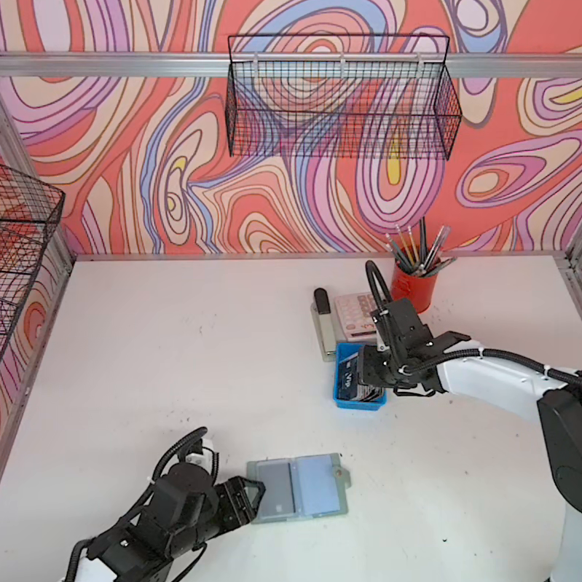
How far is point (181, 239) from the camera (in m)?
1.251
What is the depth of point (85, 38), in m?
0.910
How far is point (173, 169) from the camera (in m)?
1.110
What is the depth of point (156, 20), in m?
0.895
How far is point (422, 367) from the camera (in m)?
0.715
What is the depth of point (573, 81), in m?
0.981
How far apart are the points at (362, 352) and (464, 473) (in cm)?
27.4
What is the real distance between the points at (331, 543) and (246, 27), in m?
0.859
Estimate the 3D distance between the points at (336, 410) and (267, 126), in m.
0.564
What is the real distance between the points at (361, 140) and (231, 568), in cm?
81.1
